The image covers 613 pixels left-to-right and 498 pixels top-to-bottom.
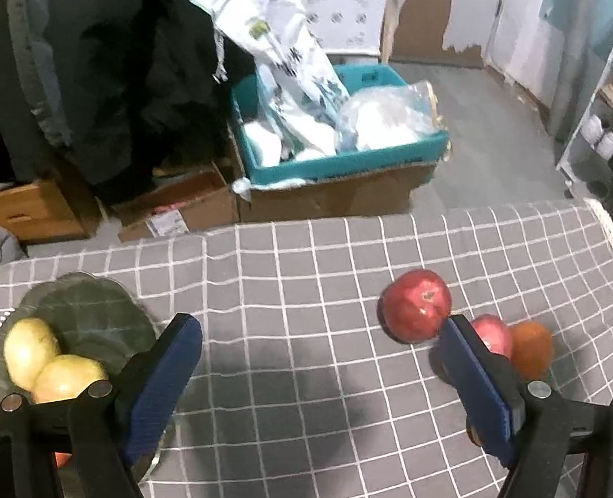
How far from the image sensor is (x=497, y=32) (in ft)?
4.54

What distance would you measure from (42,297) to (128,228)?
15.20 inches

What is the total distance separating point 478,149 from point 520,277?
91.5cm

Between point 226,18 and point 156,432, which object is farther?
point 226,18

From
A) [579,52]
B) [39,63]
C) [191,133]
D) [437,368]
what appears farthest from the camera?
[579,52]

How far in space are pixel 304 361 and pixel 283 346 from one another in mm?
24

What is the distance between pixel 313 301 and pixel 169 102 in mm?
453

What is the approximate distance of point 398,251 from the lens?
386 millimetres

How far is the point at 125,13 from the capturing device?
35.8 centimetres

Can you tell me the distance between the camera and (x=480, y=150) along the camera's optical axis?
3.683 ft

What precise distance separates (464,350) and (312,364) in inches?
9.43

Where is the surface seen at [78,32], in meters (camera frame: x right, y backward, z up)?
(-0.314, -0.327, 0.284)

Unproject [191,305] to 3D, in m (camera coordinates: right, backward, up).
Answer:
(-0.114, -0.331, -0.058)

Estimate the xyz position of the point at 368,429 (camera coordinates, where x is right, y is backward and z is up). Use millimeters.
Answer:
(54, -281, -164)

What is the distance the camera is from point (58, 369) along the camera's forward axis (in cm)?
24.4

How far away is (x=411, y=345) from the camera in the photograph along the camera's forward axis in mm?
334

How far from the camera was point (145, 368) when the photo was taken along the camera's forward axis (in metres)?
0.08

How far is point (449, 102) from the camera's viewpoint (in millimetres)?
1312

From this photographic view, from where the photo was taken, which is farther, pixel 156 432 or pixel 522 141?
pixel 522 141

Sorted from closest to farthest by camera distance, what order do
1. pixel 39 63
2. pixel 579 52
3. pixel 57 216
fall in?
pixel 39 63 < pixel 57 216 < pixel 579 52

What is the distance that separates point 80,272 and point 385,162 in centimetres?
47.5

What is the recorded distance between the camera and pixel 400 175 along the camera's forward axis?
588 millimetres

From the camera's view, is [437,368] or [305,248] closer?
[437,368]
